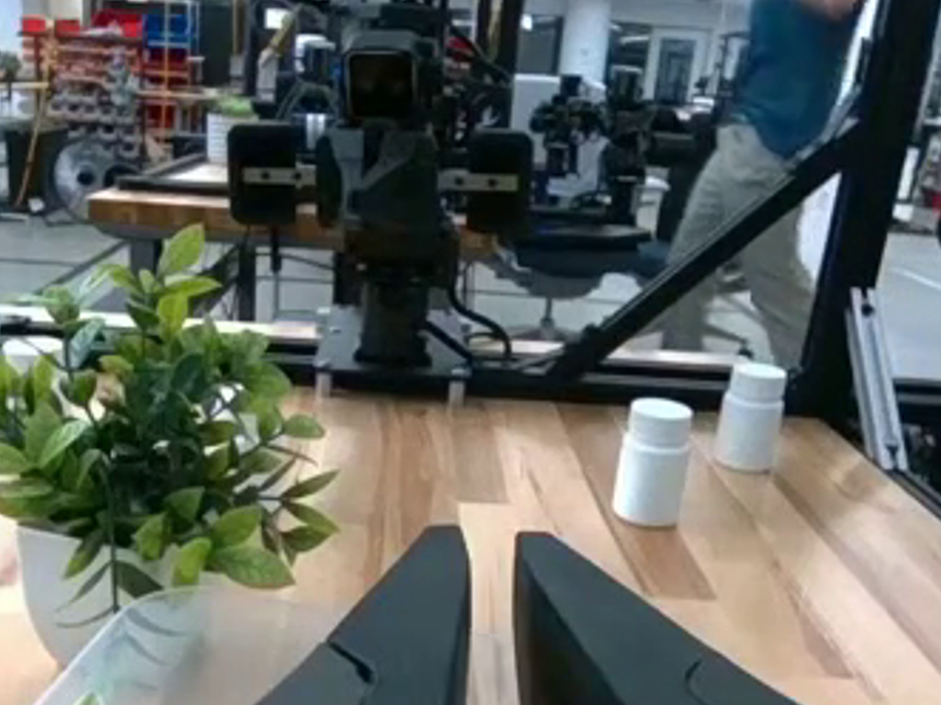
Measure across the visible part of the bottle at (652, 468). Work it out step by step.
Real span ≈ 7.6 cm
Edges: (642, 525), (665, 402)
Span in pixels = √((665 − 642)² + (525 − 402)²) = 125 px
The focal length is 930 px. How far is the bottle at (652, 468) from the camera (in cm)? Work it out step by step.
Depth = focal length × real span ÷ span in pixels = 930 × 7.6 ÷ 125 = 56.5 cm
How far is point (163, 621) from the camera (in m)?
0.333
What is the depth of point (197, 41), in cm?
390.3
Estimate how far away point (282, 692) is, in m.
0.067
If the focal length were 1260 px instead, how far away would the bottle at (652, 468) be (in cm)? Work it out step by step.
Depth = focal length × real span ÷ span in pixels = 1260 × 7.6 ÷ 125 = 76.6 cm
